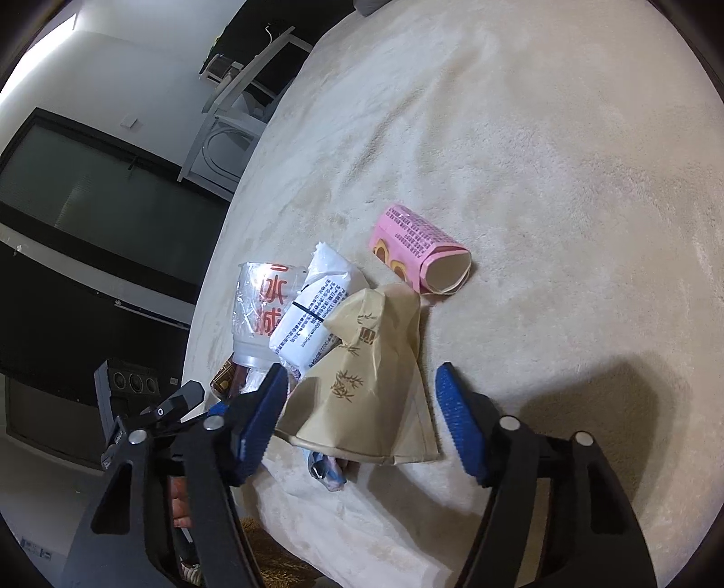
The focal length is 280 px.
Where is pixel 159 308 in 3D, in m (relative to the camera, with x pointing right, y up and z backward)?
(-0.943, -0.036, -1.076)

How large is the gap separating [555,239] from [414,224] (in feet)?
0.246

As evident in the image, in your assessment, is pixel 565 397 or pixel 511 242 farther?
pixel 511 242

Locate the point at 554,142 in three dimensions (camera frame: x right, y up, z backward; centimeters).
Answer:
(11.1, 9.0, -10.9)

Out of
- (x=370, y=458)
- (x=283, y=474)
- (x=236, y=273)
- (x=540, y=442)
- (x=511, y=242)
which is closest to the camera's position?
(x=540, y=442)

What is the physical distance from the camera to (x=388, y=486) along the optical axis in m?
0.131

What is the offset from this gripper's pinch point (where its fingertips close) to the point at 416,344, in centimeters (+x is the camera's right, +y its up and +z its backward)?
(2.9, 1.4, -1.0)

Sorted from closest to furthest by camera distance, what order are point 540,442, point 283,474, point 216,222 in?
1. point 540,442
2. point 283,474
3. point 216,222

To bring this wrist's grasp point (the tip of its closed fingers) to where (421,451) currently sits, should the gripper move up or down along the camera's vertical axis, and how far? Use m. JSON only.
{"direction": "down", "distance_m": 0.026}

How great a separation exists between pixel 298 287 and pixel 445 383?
115 millimetres

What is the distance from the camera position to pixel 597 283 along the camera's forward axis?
85 mm

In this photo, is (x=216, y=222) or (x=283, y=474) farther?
(x=216, y=222)

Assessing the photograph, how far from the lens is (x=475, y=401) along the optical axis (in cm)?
8.6

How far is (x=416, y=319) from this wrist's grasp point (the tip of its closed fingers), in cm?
4.0

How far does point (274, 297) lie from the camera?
0.591ft

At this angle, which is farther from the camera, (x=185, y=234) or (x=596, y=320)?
(x=185, y=234)

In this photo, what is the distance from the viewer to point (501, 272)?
123 mm

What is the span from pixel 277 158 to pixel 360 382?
0.505 meters

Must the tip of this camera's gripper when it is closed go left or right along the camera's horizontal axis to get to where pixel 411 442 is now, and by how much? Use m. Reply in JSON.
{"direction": "right", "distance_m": 0.020}

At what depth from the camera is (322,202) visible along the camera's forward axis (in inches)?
10.37

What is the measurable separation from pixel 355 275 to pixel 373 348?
7.4 centimetres

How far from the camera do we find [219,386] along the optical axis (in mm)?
203

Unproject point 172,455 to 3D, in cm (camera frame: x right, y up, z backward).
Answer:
(-5.6, -4.7, -6.0)

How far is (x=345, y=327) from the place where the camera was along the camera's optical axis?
125 mm

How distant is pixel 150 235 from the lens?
1.104 meters

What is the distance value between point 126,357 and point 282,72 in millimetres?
1892

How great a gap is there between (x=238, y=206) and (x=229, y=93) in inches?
25.67
